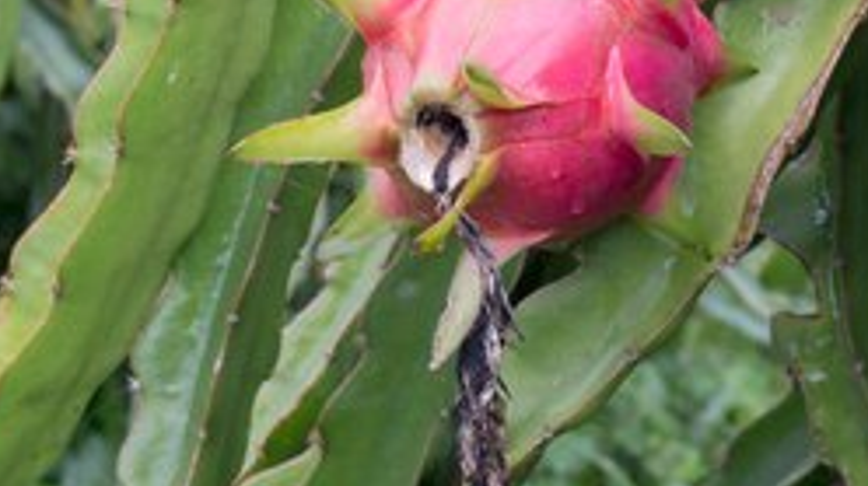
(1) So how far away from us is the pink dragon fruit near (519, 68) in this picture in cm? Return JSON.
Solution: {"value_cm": 97.9}
